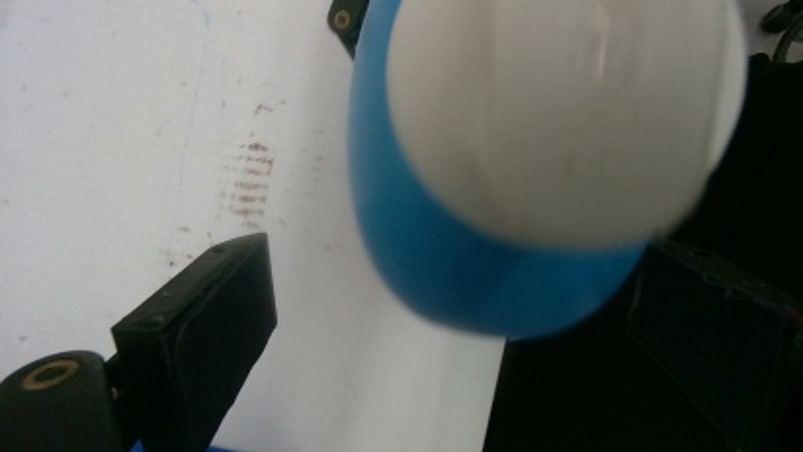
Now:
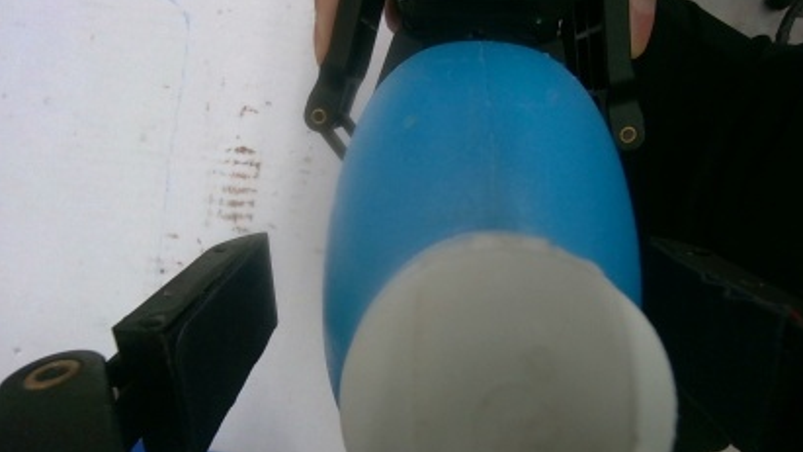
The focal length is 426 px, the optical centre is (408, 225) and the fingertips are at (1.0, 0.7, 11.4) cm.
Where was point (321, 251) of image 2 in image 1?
[331, 247]
